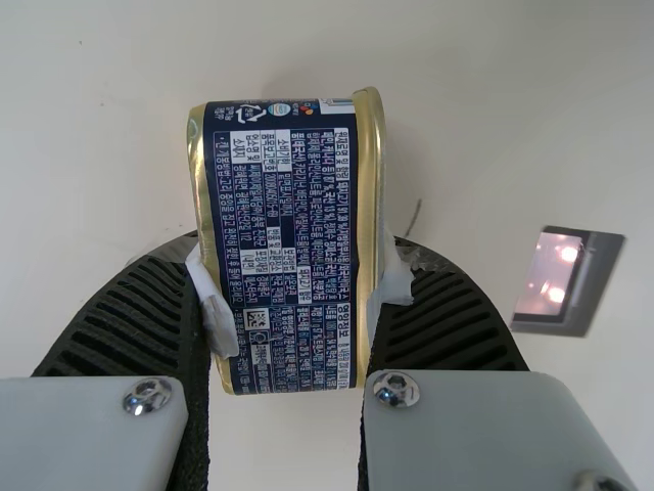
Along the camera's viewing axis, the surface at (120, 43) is fourteen centimetres out.
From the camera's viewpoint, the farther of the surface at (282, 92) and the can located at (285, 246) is the surface at (282, 92).
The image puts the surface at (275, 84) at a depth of sixteen centimetres.
